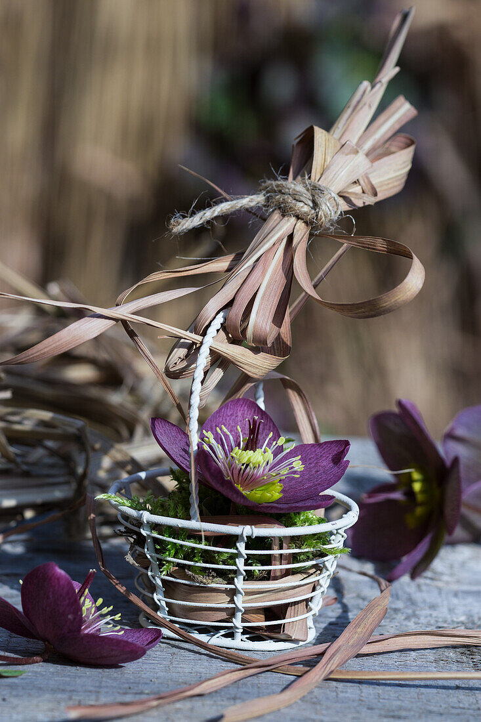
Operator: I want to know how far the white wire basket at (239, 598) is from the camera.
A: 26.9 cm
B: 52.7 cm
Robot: A
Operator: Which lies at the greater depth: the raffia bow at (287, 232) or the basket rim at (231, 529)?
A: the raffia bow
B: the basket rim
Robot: A
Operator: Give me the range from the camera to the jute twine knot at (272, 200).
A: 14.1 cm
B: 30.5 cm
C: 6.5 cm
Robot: B
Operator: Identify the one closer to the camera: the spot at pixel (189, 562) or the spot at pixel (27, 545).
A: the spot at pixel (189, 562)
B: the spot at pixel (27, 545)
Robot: A
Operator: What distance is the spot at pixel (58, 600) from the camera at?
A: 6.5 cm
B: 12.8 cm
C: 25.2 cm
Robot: C
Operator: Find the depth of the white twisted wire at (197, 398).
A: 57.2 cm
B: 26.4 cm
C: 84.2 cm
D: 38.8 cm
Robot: B
